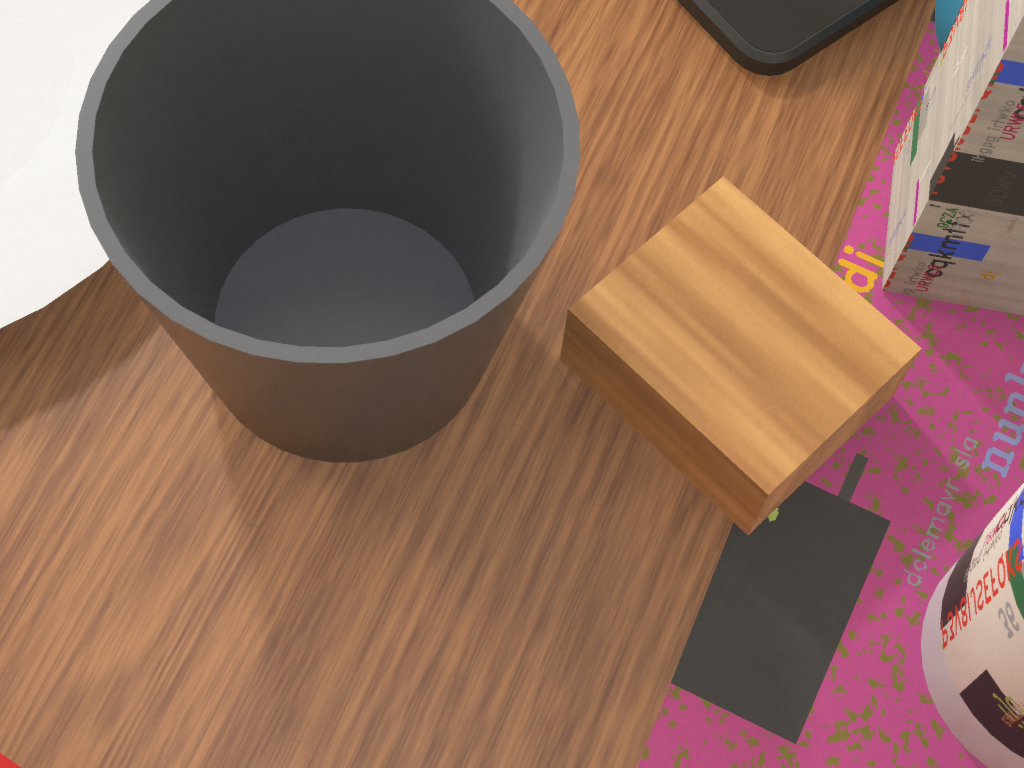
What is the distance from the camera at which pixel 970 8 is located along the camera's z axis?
0.345m

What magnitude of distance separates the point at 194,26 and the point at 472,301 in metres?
0.088

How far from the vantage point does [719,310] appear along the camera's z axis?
0.359 m

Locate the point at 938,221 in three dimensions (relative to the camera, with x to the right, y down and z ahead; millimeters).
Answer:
(89, -34, 360)

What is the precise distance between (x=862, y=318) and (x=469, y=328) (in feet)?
0.334

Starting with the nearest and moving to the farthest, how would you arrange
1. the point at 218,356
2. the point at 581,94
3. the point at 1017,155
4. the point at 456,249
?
the point at 218,356 → the point at 1017,155 → the point at 456,249 → the point at 581,94

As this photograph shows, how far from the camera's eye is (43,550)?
35.6 cm

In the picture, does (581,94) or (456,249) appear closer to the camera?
(456,249)

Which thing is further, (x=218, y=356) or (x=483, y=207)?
(x=483, y=207)

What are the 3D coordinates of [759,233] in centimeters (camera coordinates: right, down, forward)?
(5.3, -3.2, 36.8)

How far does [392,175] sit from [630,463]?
0.081m

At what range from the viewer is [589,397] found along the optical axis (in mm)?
376

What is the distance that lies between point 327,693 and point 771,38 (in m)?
0.184

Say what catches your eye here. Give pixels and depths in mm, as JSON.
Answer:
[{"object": "block", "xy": [735, 353], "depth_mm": 355}]

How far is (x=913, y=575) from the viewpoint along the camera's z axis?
1.189ft

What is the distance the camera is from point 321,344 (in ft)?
1.226

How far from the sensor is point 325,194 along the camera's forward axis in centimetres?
38.3

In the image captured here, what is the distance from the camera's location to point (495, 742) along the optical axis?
13.52 inches
